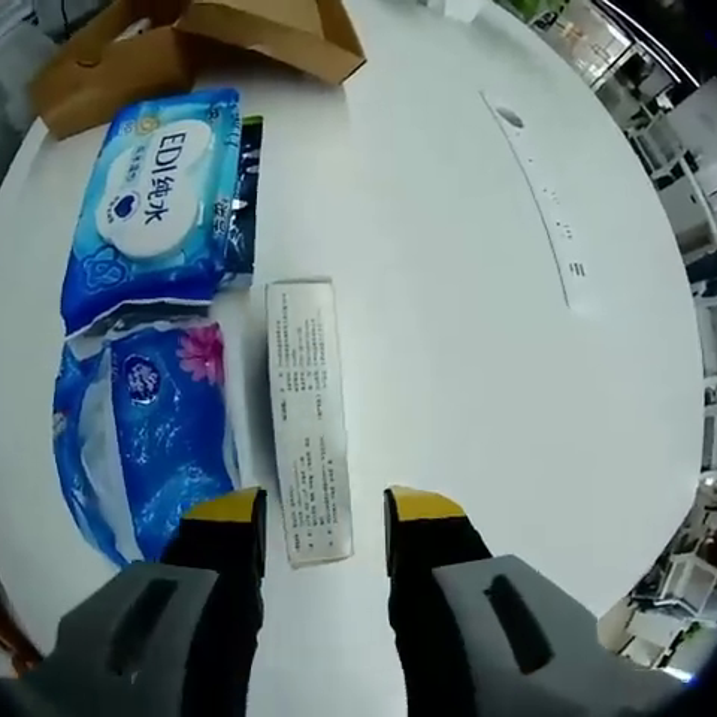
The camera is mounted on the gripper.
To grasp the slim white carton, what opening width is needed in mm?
27
